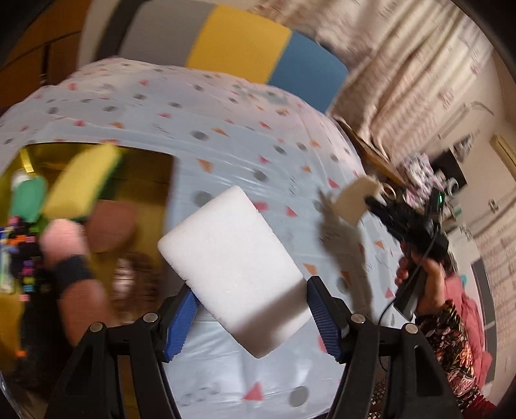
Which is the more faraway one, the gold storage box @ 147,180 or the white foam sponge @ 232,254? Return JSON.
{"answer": "gold storage box"}

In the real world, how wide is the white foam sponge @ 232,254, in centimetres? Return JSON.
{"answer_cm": 5.5}

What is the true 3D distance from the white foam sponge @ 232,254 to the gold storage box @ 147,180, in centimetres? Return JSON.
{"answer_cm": 21.0}

